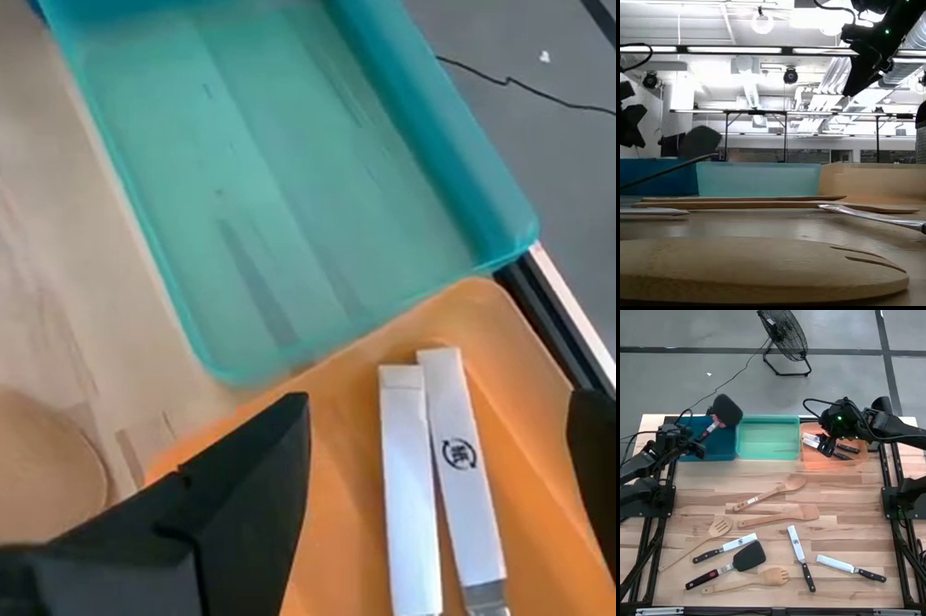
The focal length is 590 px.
In the left-right direction, the orange bin at pixel (547, 530) is displaced from the claw by 0.07 m to the right.
The range from the camera to the orange bin at pixel (547, 530) is 0.33 m.
To line the gripper up with the orange bin at pixel (547, 530) in its own frame, it must move 0.17 m down.
